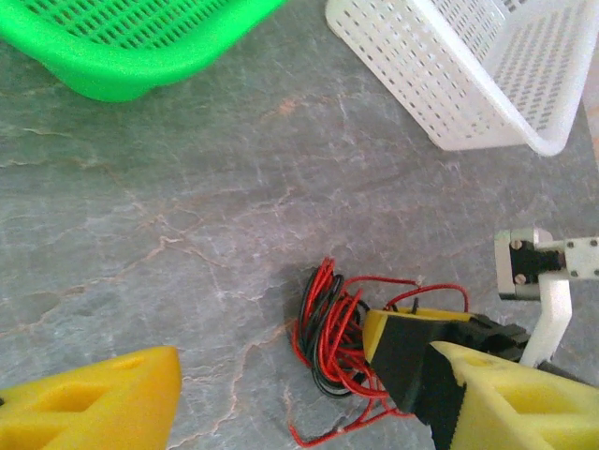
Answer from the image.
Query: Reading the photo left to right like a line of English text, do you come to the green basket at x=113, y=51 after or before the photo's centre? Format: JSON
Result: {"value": "before"}
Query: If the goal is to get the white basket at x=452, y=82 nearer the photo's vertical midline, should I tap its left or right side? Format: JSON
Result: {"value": "right"}
